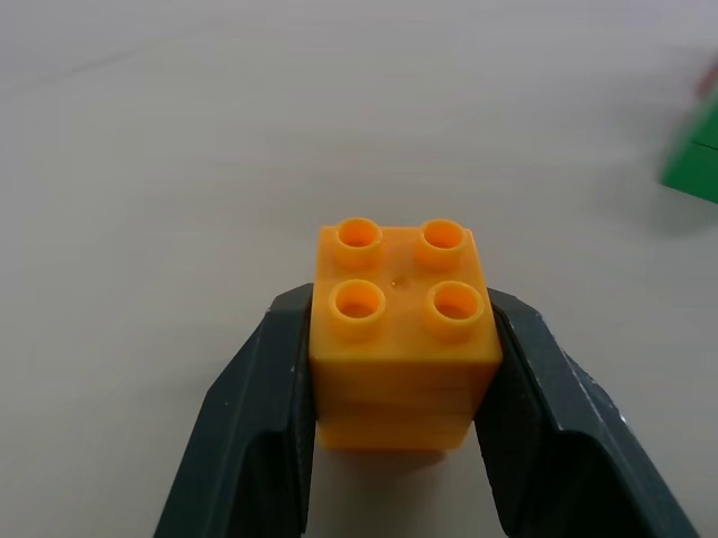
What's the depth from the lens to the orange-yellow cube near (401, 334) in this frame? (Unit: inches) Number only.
2.8
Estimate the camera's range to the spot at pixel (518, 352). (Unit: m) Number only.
0.068
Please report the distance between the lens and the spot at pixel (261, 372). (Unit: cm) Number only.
6.4
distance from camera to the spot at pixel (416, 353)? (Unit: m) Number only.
0.070
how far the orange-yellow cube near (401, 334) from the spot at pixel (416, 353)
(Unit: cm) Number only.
0.4
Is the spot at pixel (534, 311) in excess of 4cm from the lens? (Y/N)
Y
